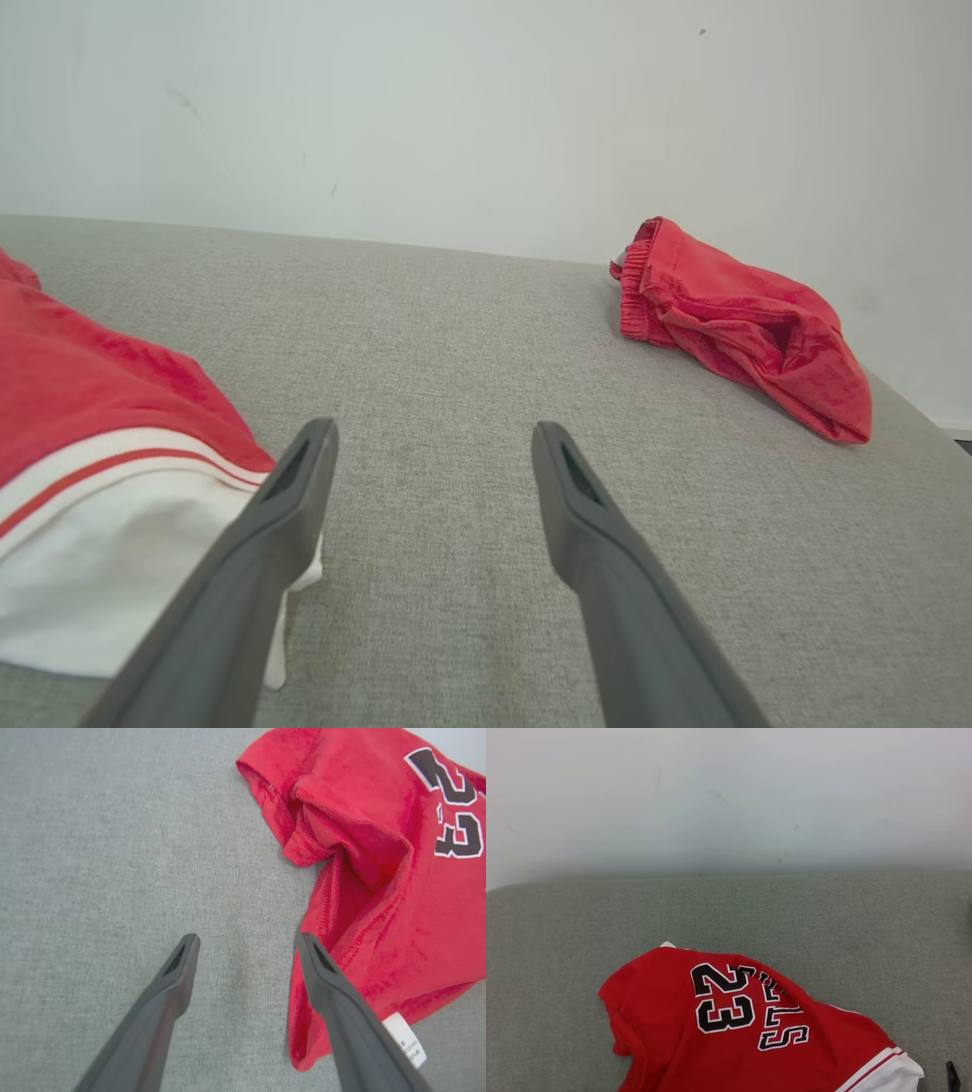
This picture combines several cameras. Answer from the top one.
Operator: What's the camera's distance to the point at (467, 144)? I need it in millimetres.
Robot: That's 581 millimetres.
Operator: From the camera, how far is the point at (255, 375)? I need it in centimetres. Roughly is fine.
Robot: Somewhere near 23 centimetres.
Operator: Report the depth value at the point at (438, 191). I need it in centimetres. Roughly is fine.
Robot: Estimated at 60 centimetres.
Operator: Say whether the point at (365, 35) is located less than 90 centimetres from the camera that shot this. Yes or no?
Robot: yes
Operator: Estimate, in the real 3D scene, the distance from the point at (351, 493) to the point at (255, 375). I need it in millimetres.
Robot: Around 86 millimetres.
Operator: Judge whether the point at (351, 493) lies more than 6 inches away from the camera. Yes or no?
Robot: yes
